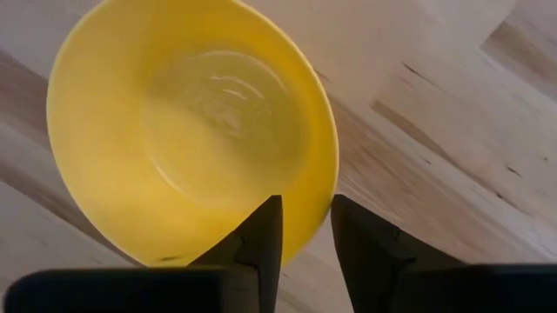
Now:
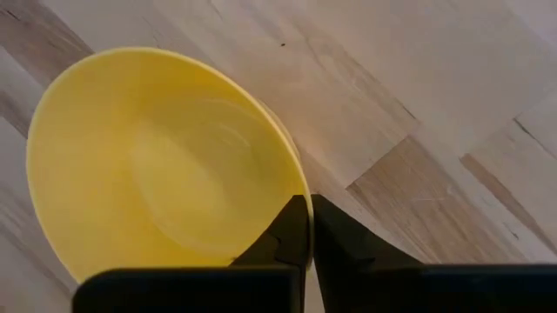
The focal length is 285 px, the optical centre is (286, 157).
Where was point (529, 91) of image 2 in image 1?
[408, 39]
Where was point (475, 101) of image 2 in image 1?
[370, 55]
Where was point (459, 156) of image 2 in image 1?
[370, 104]
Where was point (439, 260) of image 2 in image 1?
[377, 198]
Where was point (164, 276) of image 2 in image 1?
on the gripper
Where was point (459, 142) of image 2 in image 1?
[366, 92]
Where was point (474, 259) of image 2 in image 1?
[403, 190]
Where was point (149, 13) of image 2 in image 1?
hidden
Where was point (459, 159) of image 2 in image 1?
[371, 107]
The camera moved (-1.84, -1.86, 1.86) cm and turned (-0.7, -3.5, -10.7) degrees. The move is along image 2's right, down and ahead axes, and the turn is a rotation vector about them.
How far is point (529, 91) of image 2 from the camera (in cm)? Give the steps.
In image 1: (408, 39)
Lens distortion: small
With the camera's turn undone = (408, 39) rotated by (0.7, 3.5, 10.7) degrees = (451, 58)
Shift in x = 451 - 529 = -78 px
Pixels from centre = 451 - 286 = 165 px
Depth = (focal length * move right - pixels from centre * move ahead) / shift = (285 * (-1.84) - 165 * 1.86) / (-78) = (-524.4 - 306.9) / (-78) = -831.3 / (-78) = 10.7 cm
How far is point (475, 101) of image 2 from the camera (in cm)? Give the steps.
In image 1: (370, 55)
Lens distortion: small
With the camera's turn undone = (370, 55) rotated by (0.7, 3.5, 10.7) degrees = (408, 68)
Shift in x = 408 - 475 = -67 px
Pixels from centre = 408 - 286 = 122 px
Depth = (focal length * move right - pixels from centre * move ahead) / shift = (285 * (-1.84) - 122 * 1.86) / (-67) = (-524.4 - 226.92) / (-67) = -751.32 / (-67) = 11.2 cm
